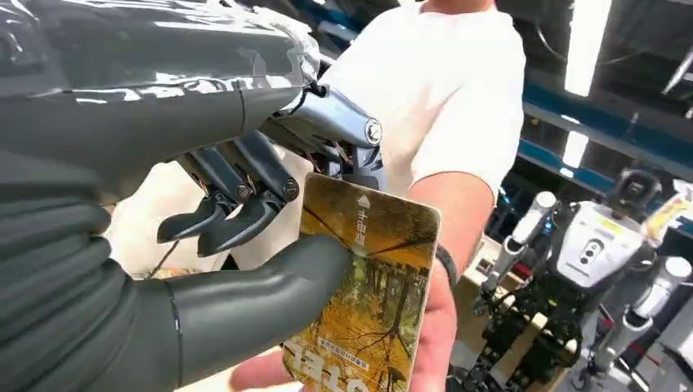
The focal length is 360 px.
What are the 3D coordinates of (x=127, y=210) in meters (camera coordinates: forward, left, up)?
(0.450, 0.279, -0.015)

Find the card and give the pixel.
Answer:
(371, 286)

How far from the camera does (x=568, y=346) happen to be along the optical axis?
5.770 feet

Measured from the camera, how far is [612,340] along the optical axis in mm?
1551

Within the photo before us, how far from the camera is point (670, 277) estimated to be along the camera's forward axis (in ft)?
4.95

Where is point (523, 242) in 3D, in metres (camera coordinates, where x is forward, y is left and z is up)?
(1.835, -0.923, -0.228)

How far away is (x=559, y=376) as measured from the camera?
174.2cm

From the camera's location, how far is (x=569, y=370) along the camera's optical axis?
1.76m

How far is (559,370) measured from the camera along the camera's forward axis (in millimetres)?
1741

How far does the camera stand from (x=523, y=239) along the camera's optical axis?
1830 mm

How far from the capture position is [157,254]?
51.6cm
